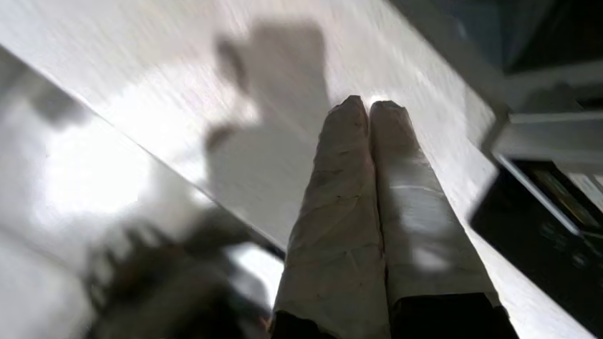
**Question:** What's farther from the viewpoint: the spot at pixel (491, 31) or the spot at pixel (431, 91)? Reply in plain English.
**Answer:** Between the spot at pixel (491, 31) and the spot at pixel (431, 91), the one lying at greater depth is the spot at pixel (431, 91).

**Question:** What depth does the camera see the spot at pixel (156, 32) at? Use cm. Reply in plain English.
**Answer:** The range from the camera to the spot at pixel (156, 32) is 30.7 cm.

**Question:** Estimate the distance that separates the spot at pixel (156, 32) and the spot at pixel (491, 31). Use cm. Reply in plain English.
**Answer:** The Euclidean distance from the spot at pixel (156, 32) to the spot at pixel (491, 31) measures 22.6 cm.

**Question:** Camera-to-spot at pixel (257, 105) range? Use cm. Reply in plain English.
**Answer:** The camera sees the spot at pixel (257, 105) at a depth of 32.9 cm.

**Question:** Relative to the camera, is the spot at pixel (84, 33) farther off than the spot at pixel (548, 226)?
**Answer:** no

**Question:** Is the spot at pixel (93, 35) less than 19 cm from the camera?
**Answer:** no

